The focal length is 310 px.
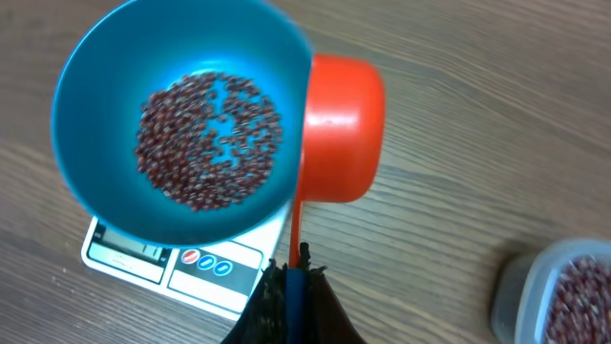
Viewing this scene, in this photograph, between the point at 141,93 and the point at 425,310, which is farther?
the point at 425,310

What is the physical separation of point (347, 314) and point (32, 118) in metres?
0.341

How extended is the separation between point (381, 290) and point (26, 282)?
1.016 feet

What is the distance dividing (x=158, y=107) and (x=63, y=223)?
0.467 ft

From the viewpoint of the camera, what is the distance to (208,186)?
0.785ft

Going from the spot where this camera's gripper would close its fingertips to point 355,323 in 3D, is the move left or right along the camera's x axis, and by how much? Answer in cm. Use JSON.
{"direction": "right", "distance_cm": 4.6}

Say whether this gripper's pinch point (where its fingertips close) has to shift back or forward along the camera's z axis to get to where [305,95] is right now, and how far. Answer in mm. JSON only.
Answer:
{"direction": "forward", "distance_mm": 128}

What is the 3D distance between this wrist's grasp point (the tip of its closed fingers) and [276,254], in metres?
0.184

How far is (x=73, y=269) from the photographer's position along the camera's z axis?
0.269 meters

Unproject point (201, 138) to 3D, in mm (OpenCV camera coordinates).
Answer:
(-80, -26, 245)

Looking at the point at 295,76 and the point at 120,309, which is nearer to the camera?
the point at 295,76

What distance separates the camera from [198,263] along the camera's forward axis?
10.00 inches

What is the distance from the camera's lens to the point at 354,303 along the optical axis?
10.63 inches

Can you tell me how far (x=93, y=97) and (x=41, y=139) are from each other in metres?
0.128

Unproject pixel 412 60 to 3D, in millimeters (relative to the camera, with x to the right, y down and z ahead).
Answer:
(109, -109, 305)

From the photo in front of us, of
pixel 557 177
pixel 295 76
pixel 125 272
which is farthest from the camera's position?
pixel 557 177

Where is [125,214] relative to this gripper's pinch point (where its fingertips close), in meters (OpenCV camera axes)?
(-0.112, -0.007, 0.100)

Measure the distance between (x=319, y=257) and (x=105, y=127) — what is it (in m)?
0.197

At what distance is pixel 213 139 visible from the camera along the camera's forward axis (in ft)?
0.809

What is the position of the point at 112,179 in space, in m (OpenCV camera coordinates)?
(-0.131, 0.006, 0.211)

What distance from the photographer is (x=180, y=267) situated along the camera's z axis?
0.834 feet

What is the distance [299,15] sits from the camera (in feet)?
1.015

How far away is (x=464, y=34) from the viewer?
1.021 ft

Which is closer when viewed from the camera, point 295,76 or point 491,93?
point 295,76

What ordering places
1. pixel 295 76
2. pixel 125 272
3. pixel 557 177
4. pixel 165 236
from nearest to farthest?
pixel 165 236, pixel 295 76, pixel 125 272, pixel 557 177

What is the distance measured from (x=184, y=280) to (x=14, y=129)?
216mm

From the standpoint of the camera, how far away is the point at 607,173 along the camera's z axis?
0.961 feet
